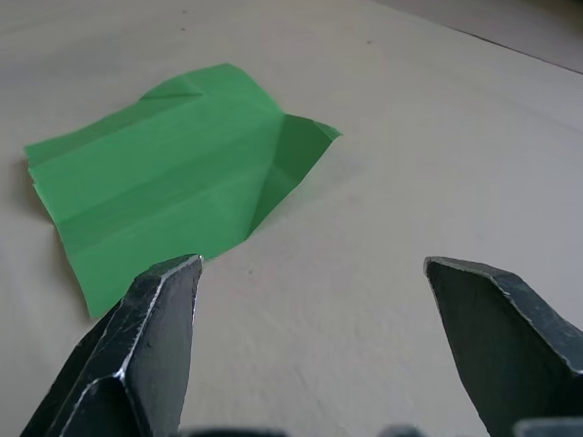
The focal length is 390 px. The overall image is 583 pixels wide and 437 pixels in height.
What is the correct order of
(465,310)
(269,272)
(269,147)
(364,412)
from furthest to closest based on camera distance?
(269,147) → (269,272) → (364,412) → (465,310)

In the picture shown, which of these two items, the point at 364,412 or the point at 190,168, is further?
the point at 190,168

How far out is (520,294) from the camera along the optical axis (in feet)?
0.23

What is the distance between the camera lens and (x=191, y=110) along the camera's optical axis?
24.2cm

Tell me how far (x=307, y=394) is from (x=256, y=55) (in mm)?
253

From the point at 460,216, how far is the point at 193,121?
0.541 feet

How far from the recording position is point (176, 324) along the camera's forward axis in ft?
0.26

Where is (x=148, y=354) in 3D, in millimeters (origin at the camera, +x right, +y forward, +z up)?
(-25, 65, -23)

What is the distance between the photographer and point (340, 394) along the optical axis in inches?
5.73

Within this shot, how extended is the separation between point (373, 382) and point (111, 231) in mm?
145

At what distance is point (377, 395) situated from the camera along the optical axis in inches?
5.64

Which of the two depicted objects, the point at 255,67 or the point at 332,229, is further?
the point at 255,67

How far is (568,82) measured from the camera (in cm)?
25.9

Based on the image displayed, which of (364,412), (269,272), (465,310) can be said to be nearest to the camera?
(465,310)

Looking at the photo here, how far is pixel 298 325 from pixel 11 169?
8.36 inches

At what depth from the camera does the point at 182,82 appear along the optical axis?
261 mm

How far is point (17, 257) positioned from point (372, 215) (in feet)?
0.61

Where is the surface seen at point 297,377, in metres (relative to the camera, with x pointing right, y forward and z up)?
(0.002, 0.151, -0.063)

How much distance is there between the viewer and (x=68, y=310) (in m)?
0.18

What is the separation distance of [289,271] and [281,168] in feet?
0.23

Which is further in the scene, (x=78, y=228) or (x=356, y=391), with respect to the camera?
(x=78, y=228)

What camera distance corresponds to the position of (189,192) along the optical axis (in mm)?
212

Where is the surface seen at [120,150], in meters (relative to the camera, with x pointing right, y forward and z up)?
(-0.102, 0.226, 0.040)
